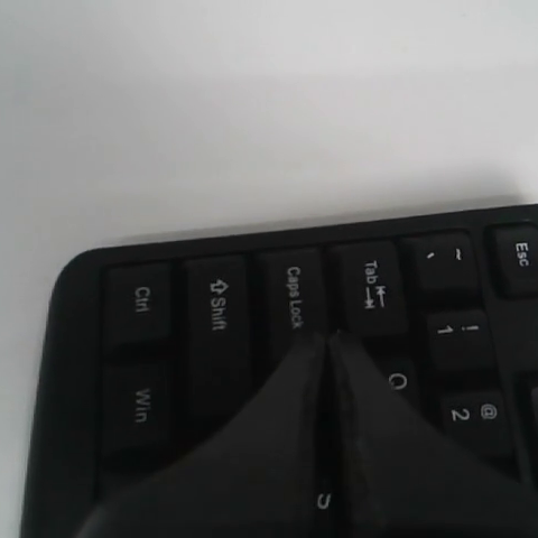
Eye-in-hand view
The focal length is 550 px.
Prompt: Measure how far the keyboard at (220, 304) sits above or below the gripper's centerline in the wrist view.
Response: 0.013 metres up.

Prompt: Relative to the hand, does the keyboard at (220, 304) fall on the left or right?
Response: Left.

Prompt: I need the approach-axis distance from the fingertips to the keyboard at (220, 304).
Response: 0.020 metres.

